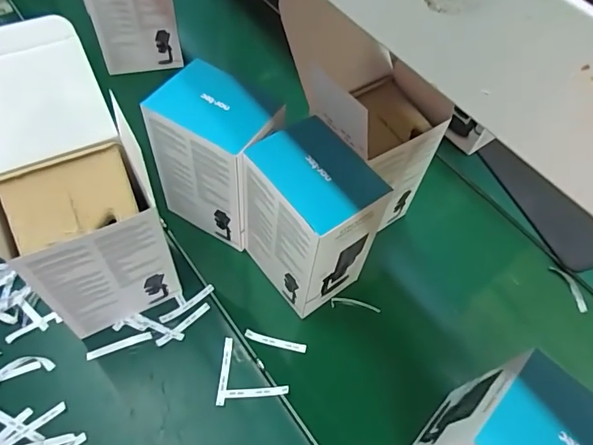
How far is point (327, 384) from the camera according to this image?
698 millimetres

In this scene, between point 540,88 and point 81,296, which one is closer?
point 540,88

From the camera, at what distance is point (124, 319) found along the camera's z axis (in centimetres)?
65.1

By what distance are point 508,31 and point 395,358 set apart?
2.095ft

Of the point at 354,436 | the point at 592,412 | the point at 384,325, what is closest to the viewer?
the point at 592,412

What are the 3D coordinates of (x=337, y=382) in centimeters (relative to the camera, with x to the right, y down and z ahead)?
(6.2, 24.3, 69.6)

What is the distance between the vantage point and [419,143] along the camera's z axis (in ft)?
2.007

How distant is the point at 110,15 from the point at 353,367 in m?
0.752

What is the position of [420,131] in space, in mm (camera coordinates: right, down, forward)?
(164, -121, 610)

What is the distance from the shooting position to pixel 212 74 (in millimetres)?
610

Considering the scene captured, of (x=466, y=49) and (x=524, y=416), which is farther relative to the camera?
(x=524, y=416)

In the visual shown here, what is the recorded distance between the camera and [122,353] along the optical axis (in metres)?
0.631

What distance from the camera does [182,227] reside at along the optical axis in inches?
30.51

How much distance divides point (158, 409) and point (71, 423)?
0.348 feet

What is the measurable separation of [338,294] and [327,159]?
240 mm

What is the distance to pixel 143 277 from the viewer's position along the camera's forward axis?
588mm

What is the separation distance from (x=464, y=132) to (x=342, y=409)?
53.8 cm

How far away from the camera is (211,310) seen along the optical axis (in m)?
0.671

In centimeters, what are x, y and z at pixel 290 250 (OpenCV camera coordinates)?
(-0.7, 3.5, 57.6)

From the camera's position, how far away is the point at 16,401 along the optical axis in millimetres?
585

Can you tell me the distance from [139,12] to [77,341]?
599mm

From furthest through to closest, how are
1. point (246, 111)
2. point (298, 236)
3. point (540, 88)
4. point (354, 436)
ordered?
point (354, 436) → point (246, 111) → point (298, 236) → point (540, 88)
